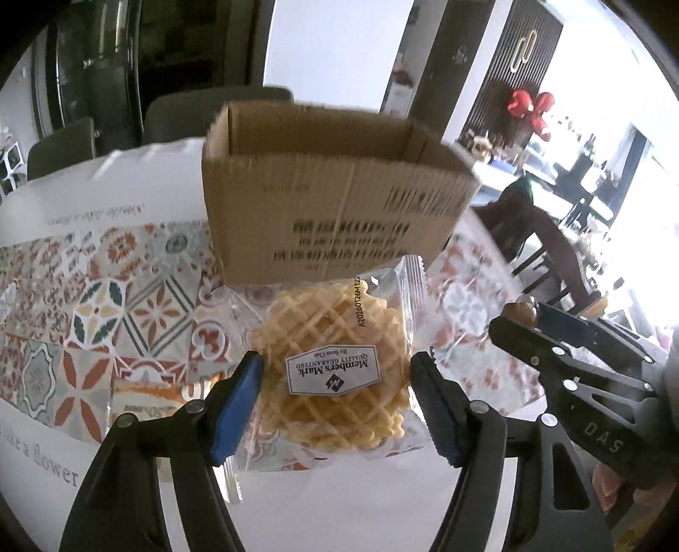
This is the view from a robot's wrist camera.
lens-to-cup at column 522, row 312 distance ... 14 cm
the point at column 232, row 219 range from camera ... 18 cm
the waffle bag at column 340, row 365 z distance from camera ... 11 cm
